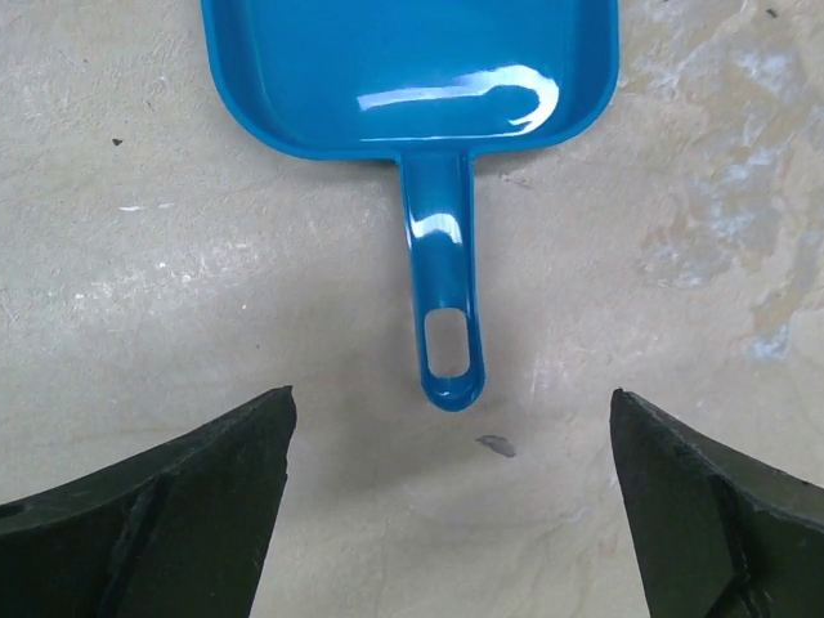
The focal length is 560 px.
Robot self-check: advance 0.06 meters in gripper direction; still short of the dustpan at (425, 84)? Yep
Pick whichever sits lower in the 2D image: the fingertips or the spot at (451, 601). The spot at (451, 601)
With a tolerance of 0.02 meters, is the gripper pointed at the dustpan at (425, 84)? Nope
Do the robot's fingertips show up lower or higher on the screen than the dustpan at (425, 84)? Lower
